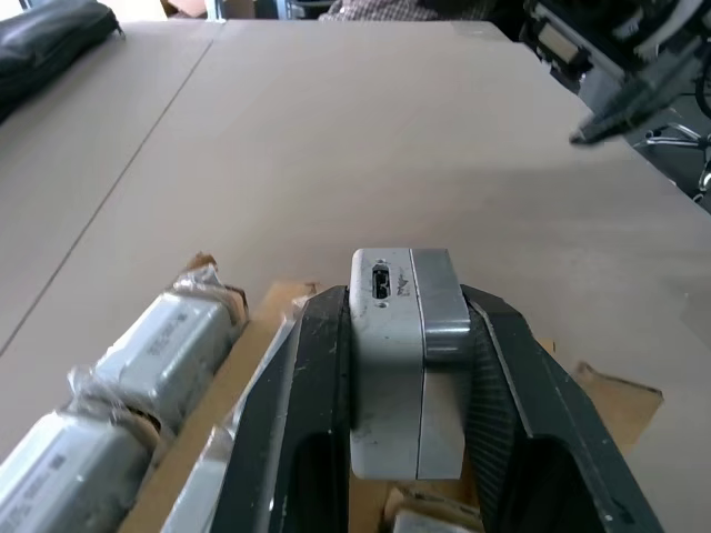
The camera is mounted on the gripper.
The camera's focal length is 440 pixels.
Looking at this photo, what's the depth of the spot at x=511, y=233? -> 25.1 cm
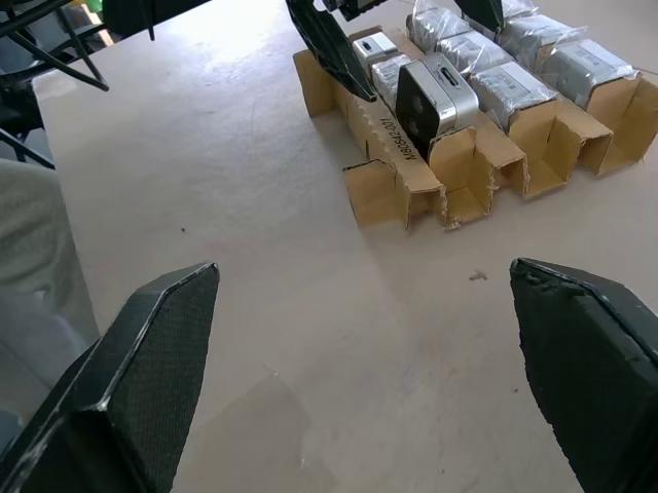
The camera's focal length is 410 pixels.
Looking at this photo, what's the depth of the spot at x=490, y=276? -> 19.8 cm
